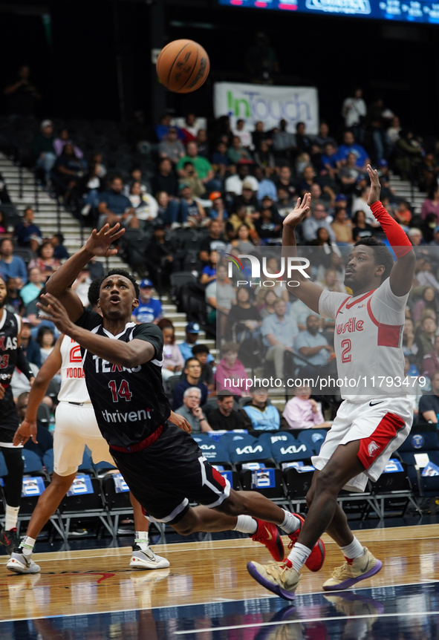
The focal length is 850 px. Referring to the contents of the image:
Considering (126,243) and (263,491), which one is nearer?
(263,491)

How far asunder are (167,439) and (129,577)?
1627 mm

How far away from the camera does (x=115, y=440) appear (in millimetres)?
4754

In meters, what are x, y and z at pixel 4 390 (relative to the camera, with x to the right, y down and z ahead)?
(-1.75, 0.58, 6.88)

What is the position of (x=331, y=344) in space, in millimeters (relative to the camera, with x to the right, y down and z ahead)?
(1623, 360, 12227)

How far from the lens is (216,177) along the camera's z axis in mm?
16469

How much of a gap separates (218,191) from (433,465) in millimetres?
8142

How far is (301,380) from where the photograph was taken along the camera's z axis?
11688mm

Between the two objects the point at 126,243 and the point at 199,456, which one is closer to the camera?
the point at 199,456

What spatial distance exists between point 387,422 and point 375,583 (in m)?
1.11

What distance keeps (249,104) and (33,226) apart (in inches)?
317

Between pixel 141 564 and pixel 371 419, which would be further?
pixel 141 564

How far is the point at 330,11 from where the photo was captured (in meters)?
17.4

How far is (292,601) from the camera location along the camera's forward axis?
479 centimetres

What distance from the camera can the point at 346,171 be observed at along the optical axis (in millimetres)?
17750

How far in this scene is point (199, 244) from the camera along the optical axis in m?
14.3

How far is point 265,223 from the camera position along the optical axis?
48.3ft

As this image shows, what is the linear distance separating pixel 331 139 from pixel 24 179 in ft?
23.6

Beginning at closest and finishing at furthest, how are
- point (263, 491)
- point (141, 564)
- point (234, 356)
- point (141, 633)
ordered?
point (141, 633)
point (141, 564)
point (263, 491)
point (234, 356)

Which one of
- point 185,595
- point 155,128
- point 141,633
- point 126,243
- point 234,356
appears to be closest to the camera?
point 141,633

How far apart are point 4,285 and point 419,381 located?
21.4 feet

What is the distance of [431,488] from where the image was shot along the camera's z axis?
9.42 meters

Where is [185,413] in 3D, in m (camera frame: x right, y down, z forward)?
(-0.39, 1.07, 9.69)
